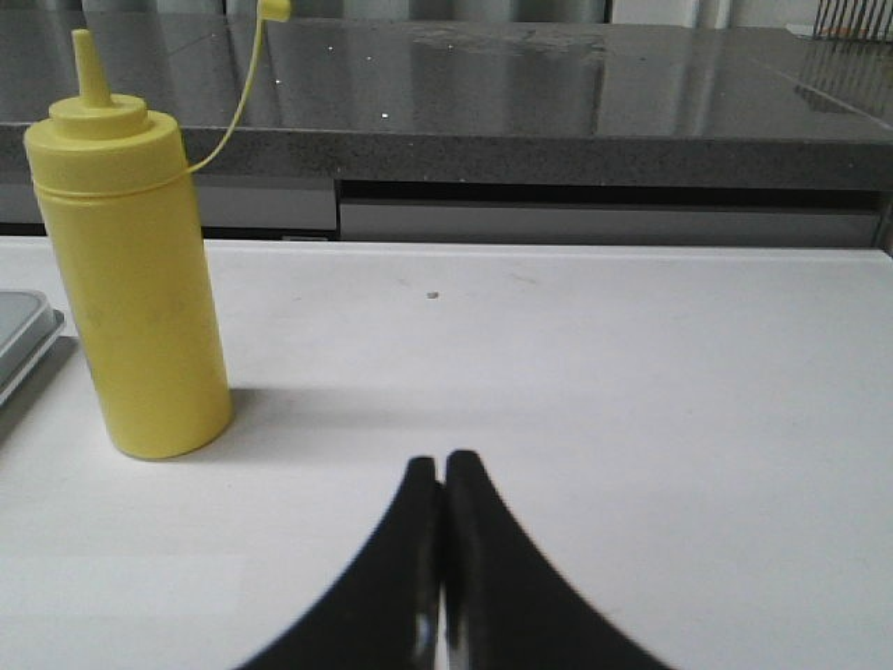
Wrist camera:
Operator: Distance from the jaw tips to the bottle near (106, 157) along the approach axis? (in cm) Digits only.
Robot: 17.7
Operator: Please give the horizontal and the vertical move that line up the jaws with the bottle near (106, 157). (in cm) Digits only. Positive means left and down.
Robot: (13.6, -3.5)
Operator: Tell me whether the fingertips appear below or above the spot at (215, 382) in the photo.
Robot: below
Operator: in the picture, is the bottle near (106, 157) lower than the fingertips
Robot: no
